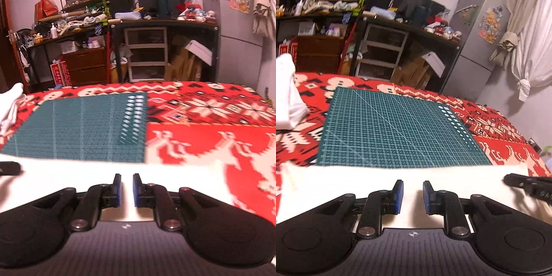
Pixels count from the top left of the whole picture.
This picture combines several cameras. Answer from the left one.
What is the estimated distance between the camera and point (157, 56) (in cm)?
156.4

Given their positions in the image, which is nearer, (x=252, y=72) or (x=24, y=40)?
(x=252, y=72)

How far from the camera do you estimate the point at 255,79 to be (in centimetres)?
119.9

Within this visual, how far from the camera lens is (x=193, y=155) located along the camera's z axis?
211mm

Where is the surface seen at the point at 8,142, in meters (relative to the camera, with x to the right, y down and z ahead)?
(-0.282, 0.010, 0.257)

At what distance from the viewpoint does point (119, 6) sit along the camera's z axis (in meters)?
1.055

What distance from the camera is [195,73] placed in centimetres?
137.1

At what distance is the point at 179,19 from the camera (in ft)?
3.486

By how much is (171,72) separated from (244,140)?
58.44 inches

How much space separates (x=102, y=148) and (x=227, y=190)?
7.13 inches

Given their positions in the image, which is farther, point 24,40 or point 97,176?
point 24,40

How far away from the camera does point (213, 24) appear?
99.3 centimetres

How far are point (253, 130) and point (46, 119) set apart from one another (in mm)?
440

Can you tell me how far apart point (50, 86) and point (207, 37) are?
6.827 ft

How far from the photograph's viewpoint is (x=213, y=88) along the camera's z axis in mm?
387

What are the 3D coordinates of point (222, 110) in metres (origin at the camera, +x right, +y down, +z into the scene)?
(0.181, -0.057, 0.295)

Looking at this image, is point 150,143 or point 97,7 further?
point 97,7

